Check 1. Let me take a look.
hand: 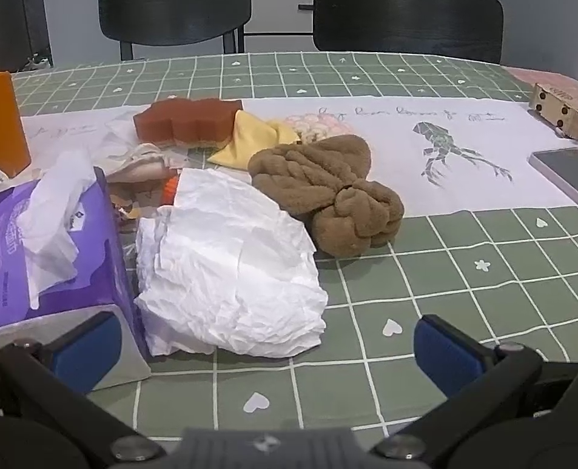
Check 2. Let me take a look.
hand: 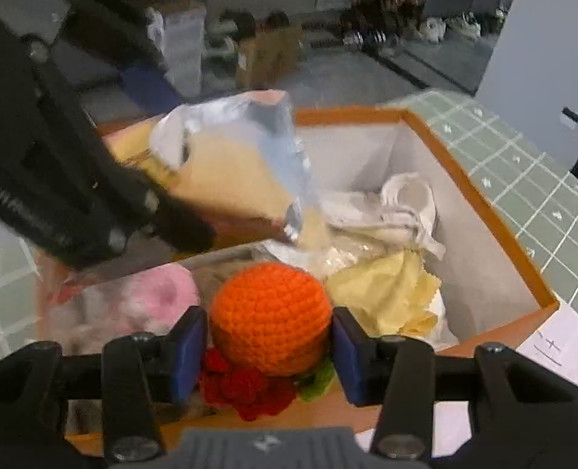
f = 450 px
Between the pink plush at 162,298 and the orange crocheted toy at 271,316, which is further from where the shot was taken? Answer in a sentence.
When the orange crocheted toy at 271,316 and the pink plush at 162,298 are compared by camera distance, the farther is the pink plush.

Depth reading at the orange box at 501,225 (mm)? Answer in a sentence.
From the lens, the orange box at 501,225 is about 291 millimeters away.

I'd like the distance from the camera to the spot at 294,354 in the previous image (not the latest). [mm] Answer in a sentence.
Measured from the camera, the spot at 294,354 in the previous image (not the latest) is 272 millimeters away.

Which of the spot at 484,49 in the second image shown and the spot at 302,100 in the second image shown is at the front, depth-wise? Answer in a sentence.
Weighing the spot at 484,49 in the second image shown against the spot at 302,100 in the second image shown for camera distance, the nearer is the spot at 302,100 in the second image shown.

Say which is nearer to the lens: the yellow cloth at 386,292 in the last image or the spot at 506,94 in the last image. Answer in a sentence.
Checking the yellow cloth at 386,292 in the last image against the spot at 506,94 in the last image, the one with less depth is the yellow cloth at 386,292 in the last image.

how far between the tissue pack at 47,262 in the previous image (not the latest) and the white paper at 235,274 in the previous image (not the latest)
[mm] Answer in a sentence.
From the tissue pack at 47,262 in the previous image (not the latest) to the white paper at 235,274 in the previous image (not the latest) it is 114 millimeters.

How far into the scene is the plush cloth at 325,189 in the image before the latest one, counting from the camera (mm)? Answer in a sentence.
From the look of it, the plush cloth at 325,189 in the image before the latest one is 334 millimeters from the camera.

